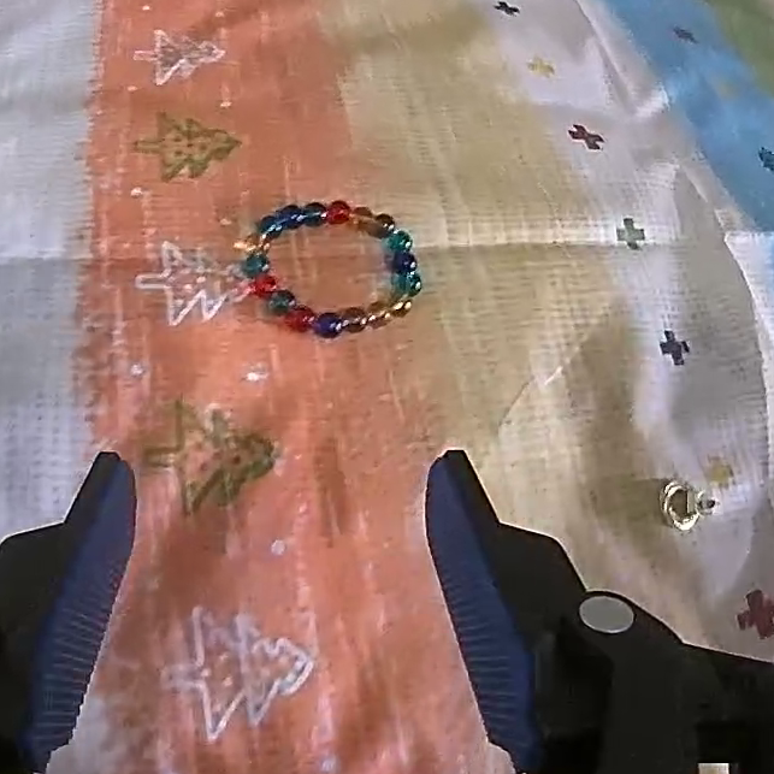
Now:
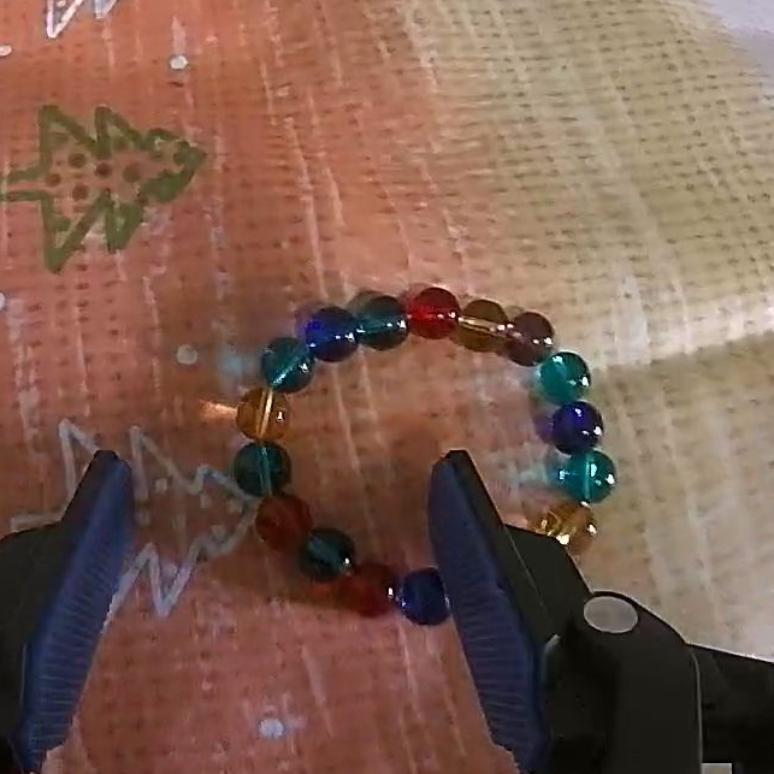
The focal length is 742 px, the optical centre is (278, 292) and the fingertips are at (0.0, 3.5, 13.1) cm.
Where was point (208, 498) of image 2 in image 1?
[231, 278]
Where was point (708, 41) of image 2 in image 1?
[515, 107]
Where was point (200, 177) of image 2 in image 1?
[236, 150]
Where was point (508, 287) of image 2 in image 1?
[377, 205]
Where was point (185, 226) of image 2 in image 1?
[228, 170]
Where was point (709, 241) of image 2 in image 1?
[490, 197]
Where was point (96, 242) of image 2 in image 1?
[185, 173]
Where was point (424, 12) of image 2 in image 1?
[353, 88]
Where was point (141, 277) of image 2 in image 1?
[206, 188]
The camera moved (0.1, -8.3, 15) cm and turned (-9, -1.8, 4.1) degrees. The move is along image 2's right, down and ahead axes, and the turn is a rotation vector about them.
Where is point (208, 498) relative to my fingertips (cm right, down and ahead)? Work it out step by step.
In image 1: (231, 278)
Lens distortion: small
Without the rotation = (231, 278) rotated by (9, 1.8, -4.1) degrees = (249, 163)
Shift in y = 163 - 498 = -335 px
Pixels from centre = 163 - 292 = -129 px
Depth = (focal length × move down - pixels from centre × move ahead) / shift = (742 × (-8.3) - (-129) × 15) / (-335) = (-6158.6 - (-1935)) / (-335) = -4223.6 / (-335) = 12.6 cm
Right of the camera = (x - centre x) × depth / focal length = (208 - 278) × 12.6 / 742 = -1.2 cm
Down from the camera = (y - centre y) × depth / focal length = (498 - 292) × 12.6 / 742 = 3.5 cm
Offset = (right, down, depth) - fingertips = (-1.2, 3.5, 12.6) - (0.0, 3.5, 13.1) = (-1.2, 0.0, -0.5) cm
Is that point where the fingertips would close? yes
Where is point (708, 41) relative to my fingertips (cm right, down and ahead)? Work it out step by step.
In image 1: (515, 107)
Lens distortion: too large to triangulate
Estimated depth ≈ 17.3 cm
Right of the camera ≈ 12.0 cm
Down from the camera ≈ -7.0 cm
Offset = (right, down, depth) - fingertips = (12.0, -7.0, 17.3) - (0.0, 3.5, 13.1) = (12.0, -10.5, 4.2) cm
Is that point where the fingertips would close? no
